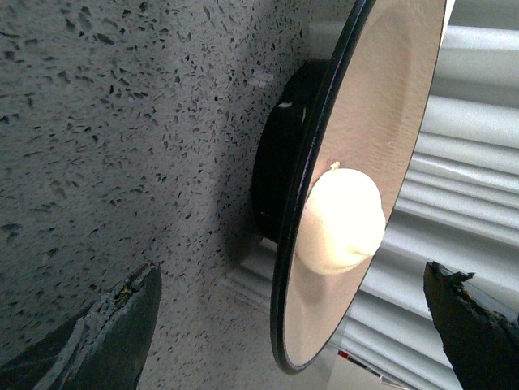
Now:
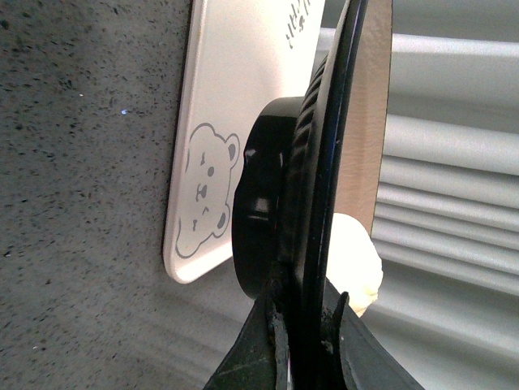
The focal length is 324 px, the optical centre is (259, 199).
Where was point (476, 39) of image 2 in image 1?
out of view
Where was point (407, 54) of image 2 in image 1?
out of view
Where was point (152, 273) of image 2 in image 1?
hidden
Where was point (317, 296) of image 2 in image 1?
on the gripper
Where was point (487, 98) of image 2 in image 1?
out of view
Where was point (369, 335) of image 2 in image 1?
on the gripper
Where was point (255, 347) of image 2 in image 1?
on the gripper
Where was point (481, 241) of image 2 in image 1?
out of view
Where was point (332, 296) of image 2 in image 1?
on the gripper
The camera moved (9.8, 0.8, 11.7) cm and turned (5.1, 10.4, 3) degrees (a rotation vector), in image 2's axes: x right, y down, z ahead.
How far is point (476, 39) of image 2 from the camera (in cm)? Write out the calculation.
Same point in image 1: out of view, so can't triangulate
Depth ~ 42.4 cm
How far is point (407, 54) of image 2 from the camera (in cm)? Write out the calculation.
Same point in image 1: out of view, so can't triangulate
Depth ~ 42.6 cm
